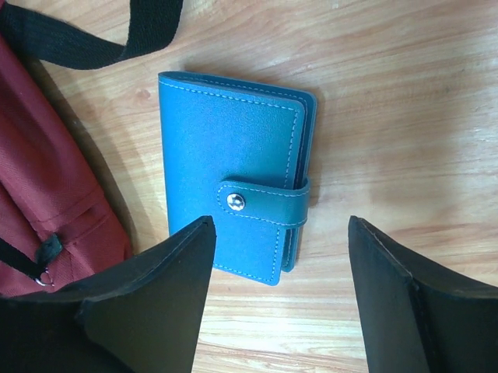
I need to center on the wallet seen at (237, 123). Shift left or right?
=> left
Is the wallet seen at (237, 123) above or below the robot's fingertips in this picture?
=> above
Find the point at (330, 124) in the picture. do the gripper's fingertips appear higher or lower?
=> lower
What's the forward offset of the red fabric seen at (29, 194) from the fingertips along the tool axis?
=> 0.030 metres
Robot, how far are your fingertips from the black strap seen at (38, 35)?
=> 0.166 metres
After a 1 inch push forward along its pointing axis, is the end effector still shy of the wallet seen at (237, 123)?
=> yes
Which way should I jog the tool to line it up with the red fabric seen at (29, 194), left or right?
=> left
